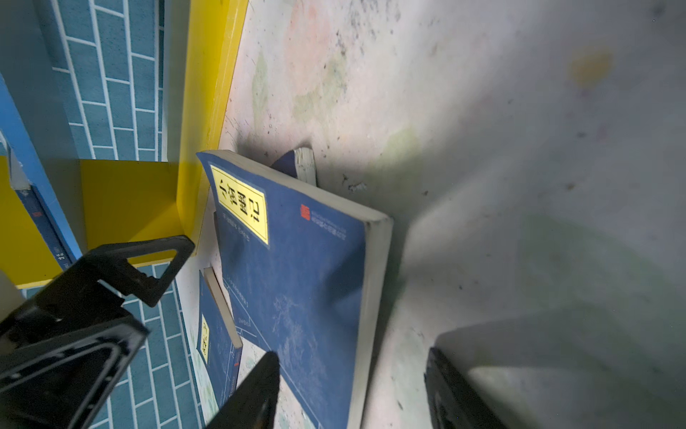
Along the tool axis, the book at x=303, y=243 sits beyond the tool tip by 32 mm.
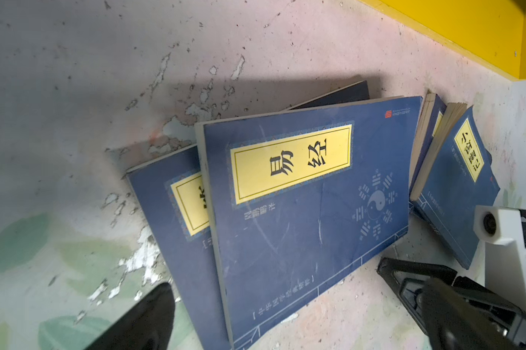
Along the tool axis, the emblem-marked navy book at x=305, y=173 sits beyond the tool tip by 81 mm.
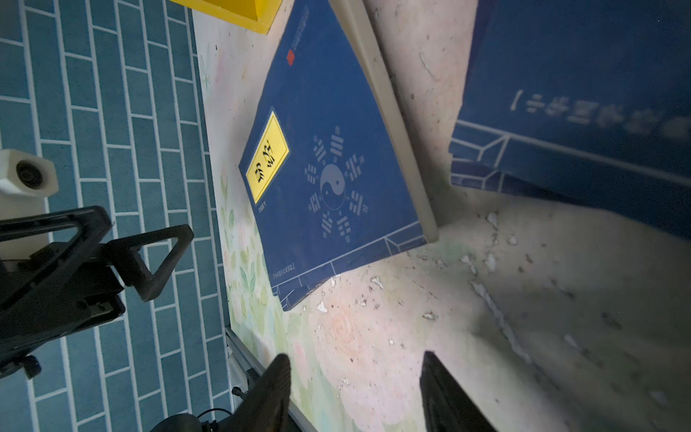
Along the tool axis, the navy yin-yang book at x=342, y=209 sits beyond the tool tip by 62 mm.
